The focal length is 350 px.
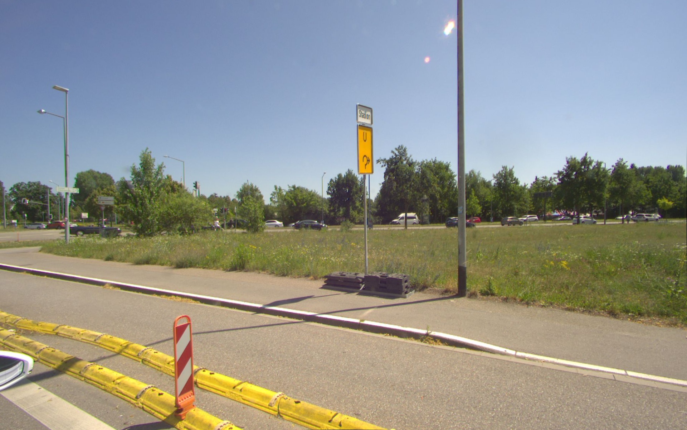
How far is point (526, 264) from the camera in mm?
9816

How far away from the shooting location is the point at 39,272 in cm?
1095

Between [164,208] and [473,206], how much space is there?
128 ft

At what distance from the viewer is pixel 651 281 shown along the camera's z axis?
6953mm

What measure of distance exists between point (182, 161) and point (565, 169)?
58.2 meters

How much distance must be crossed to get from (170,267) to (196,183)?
1407 inches

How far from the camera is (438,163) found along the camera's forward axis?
240 ft

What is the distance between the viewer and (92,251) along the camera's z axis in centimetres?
1424

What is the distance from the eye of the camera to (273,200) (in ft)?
230

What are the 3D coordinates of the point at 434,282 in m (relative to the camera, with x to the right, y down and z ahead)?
(1.81, 1.17, 7.05)

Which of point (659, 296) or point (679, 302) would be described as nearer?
point (679, 302)

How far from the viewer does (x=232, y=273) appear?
941cm

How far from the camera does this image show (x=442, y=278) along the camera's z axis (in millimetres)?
7563

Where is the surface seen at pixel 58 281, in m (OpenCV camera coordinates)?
(-7.69, 1.54, 9.47)

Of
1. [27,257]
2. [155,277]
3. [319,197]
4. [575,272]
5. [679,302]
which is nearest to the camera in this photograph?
[679,302]

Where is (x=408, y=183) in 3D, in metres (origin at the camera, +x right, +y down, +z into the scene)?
(8.12, -4.67, 44.60)

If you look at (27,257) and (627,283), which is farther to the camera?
(27,257)

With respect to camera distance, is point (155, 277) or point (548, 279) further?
point (155, 277)

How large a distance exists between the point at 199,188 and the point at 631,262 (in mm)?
43469

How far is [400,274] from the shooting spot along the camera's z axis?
24.0 ft

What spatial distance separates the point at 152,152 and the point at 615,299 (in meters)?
26.3

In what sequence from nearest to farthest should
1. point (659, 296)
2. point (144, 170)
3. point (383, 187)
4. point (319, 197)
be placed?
point (659, 296) → point (144, 170) → point (383, 187) → point (319, 197)

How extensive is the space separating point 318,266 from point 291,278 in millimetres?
1074
